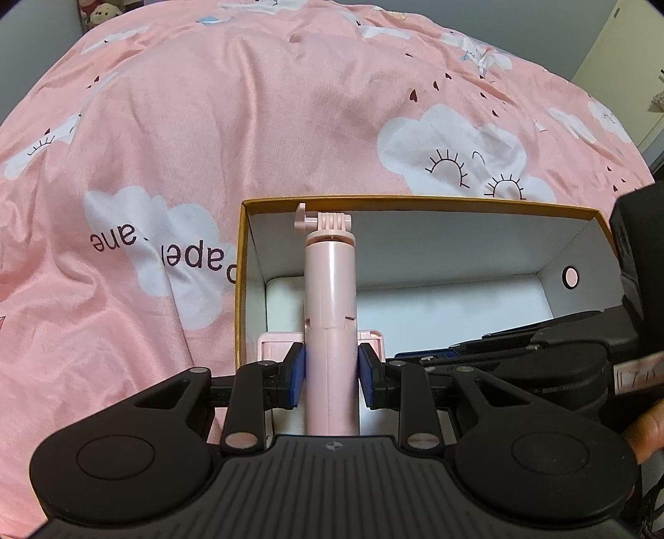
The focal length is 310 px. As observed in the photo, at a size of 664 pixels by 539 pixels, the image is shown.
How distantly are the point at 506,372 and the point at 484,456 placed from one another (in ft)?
0.22

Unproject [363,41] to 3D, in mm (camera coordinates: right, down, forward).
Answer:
(40, -305, 315)

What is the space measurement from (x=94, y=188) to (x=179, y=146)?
8.0 centimetres

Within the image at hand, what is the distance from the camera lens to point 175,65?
0.755ft

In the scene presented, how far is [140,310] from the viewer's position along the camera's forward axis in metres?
0.20

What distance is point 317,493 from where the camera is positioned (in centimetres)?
4.6

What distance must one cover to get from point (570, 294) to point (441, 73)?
30.3cm

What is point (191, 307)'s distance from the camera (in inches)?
8.29

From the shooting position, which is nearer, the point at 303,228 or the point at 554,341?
the point at 554,341

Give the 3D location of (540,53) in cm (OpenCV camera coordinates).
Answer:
(145.1, -156.0, 134.5)

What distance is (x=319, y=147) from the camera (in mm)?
267

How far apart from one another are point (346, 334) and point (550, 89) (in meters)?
0.90

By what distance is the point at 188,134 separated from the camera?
22.2 centimetres

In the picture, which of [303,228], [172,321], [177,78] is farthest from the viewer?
[177,78]

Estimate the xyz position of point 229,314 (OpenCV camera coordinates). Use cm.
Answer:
(-7.9, 2.9, 22.7)

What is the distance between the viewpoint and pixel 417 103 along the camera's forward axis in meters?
0.29

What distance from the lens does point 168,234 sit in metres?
0.21

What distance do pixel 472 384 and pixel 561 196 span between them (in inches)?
16.20

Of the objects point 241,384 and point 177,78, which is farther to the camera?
point 177,78

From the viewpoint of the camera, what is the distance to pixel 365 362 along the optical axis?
12.6 centimetres

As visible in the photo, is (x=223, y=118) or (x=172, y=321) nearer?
(x=172, y=321)

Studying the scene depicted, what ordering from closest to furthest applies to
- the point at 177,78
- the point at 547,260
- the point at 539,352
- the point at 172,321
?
the point at 539,352 < the point at 172,321 < the point at 177,78 < the point at 547,260

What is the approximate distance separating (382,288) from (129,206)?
0.23 meters
